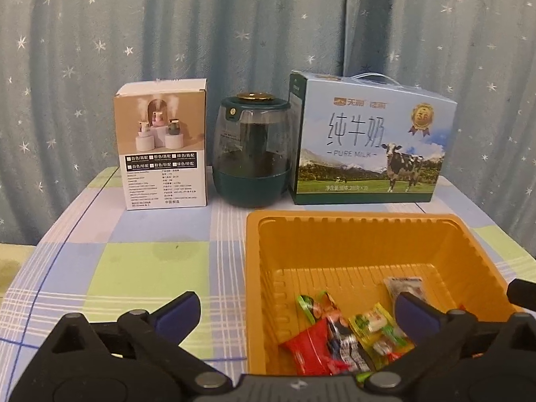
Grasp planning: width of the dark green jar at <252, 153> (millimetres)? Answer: 109 millimetres
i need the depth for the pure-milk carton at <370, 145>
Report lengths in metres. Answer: 0.453 metres
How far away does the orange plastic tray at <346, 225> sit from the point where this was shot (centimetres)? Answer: 33.2 centimetres
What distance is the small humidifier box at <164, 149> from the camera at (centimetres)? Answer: 38.6 centimetres
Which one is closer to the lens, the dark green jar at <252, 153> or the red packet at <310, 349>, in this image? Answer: the red packet
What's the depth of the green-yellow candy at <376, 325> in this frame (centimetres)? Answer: 27.7 centimetres
